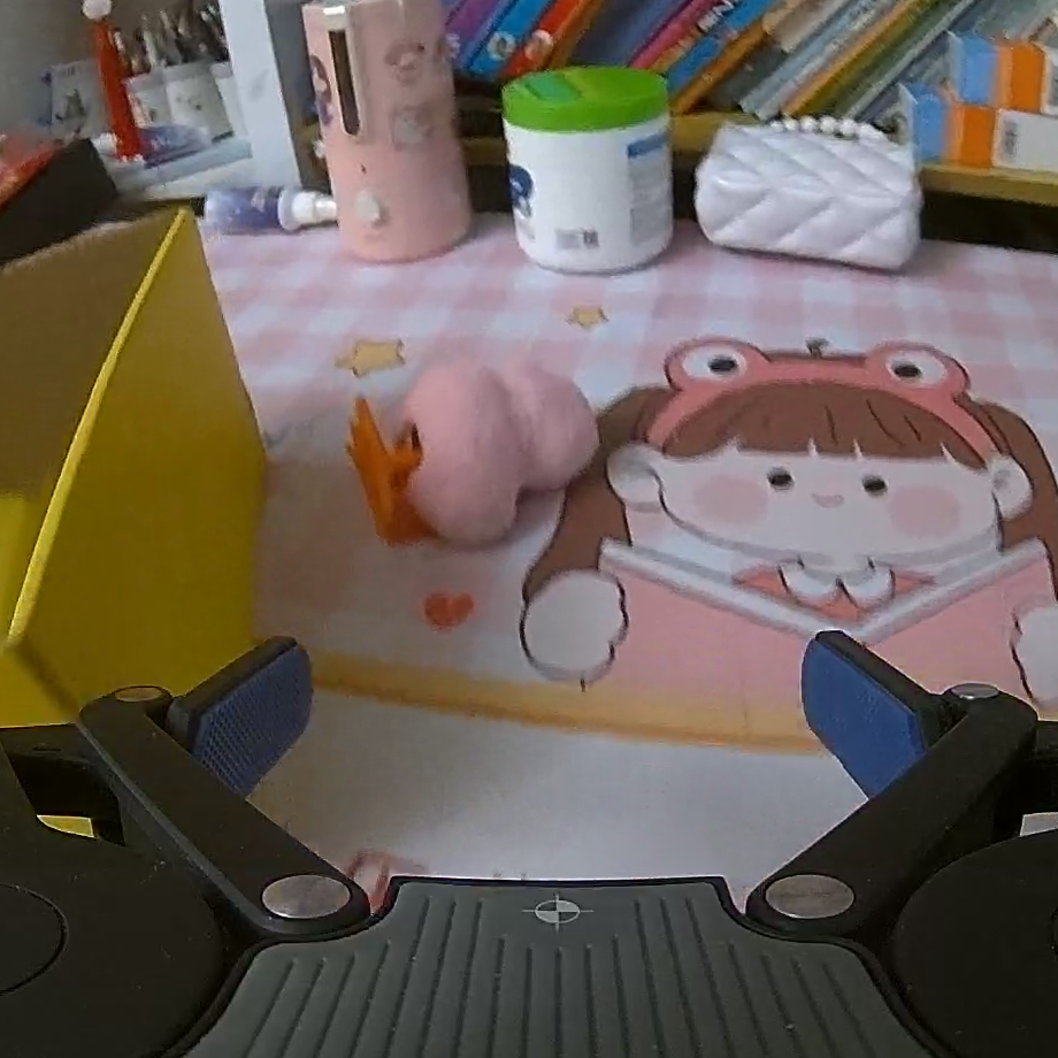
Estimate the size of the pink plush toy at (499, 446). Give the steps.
Real size ≈ 6.2 cm
Endpoints: (499, 366), (499, 538)
Size in pixels = 538 - 366 = 172 px
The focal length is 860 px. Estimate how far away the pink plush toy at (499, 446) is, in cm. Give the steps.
Depth = focal length * real size / size in pixels = 860 * 6.2 / 172 = 31.0 cm
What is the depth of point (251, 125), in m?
0.57
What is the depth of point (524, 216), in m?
0.47
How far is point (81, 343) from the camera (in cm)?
30.0
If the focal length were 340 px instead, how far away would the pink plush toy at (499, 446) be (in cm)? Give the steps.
Depth = focal length * real size / size in pixels = 340 * 6.2 / 172 = 12.3 cm
